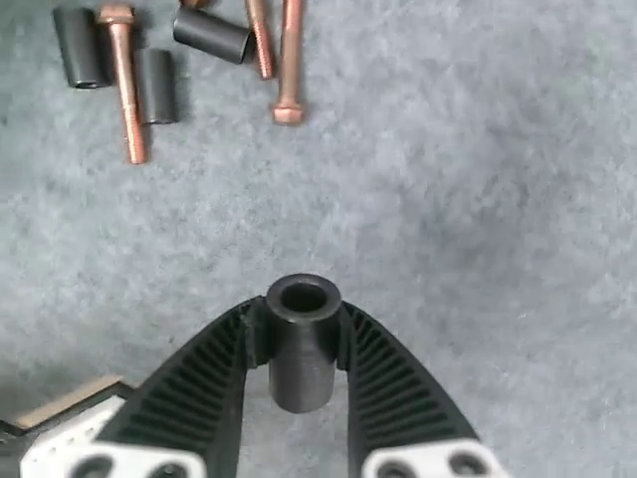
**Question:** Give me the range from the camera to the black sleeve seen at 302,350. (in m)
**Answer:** It's 0.119 metres away.

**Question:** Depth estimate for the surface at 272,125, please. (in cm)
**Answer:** Looks like 24.5 centimetres.

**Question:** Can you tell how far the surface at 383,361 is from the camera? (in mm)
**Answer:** Its depth is about 104 millimetres.

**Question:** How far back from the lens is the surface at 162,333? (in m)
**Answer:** That's 0.256 metres.

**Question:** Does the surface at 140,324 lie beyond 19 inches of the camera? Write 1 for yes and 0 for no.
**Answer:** 0

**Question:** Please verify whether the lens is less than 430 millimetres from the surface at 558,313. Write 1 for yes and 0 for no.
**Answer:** 1

